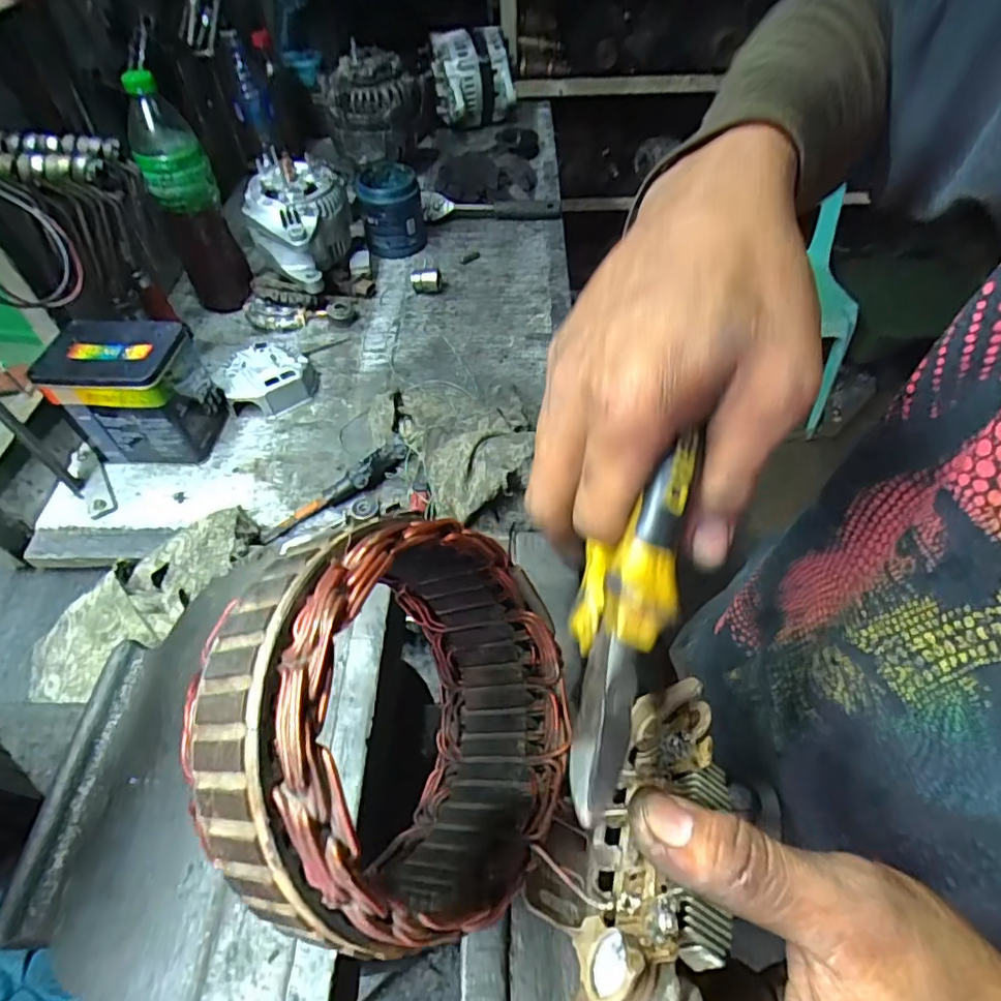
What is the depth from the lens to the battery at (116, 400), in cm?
62.3
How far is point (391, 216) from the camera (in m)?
0.83
